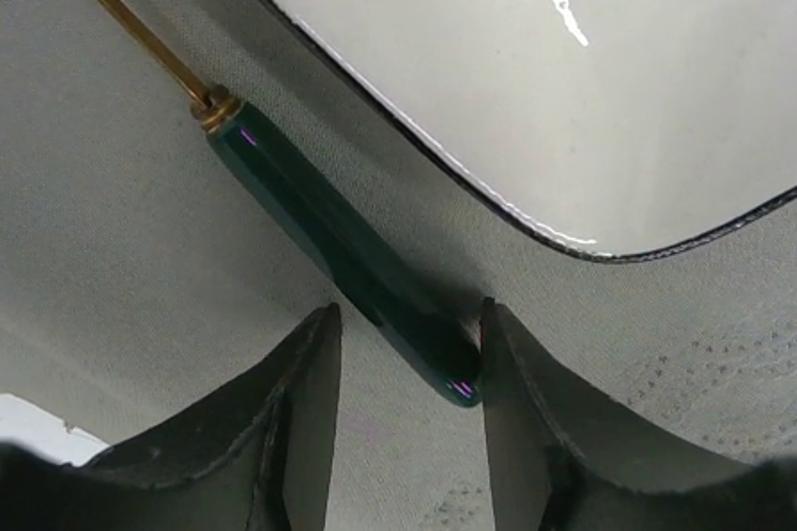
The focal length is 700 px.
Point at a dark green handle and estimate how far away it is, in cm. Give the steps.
Location: (301, 199)
Endpoints: (333, 277), (378, 234)
Size in pixels = sqrt((378 - 333)^2 + (277 - 234)^2) = 62 px
Physical size: about 1.2 cm
Depth = focal length * physical size / size in pixels = 700 * 1.2 / 62 = 13.5 cm
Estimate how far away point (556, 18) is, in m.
0.10
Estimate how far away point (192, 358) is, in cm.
15.9
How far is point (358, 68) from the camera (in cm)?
9.1
